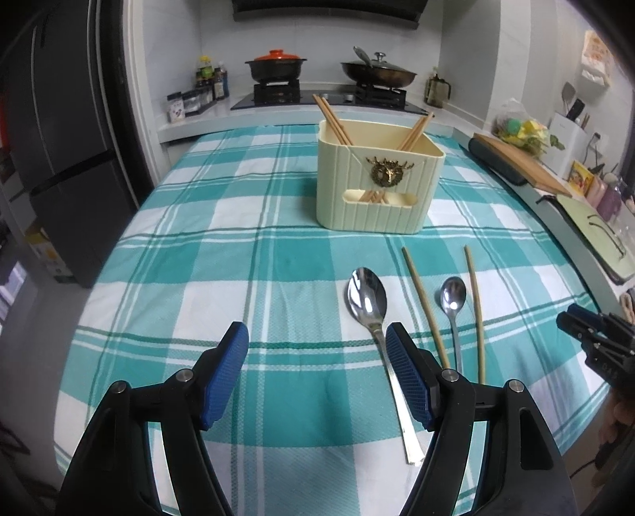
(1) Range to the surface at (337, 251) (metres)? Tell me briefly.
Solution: The surface at (337, 251) lies at roughly 0.302 m from the camera.
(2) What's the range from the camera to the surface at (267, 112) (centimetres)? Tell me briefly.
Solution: The depth of the surface at (267, 112) is 62.7 cm.
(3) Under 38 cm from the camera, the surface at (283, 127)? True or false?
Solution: false
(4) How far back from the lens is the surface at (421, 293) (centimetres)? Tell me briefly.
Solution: The surface at (421, 293) appears at a camera distance of 25.4 cm.
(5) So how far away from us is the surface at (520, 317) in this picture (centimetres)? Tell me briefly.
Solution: The range from the camera to the surface at (520, 317) is 22.9 cm.
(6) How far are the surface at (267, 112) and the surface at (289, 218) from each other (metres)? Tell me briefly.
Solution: Straight-line distance, the surface at (267, 112) to the surface at (289, 218): 0.488 m.
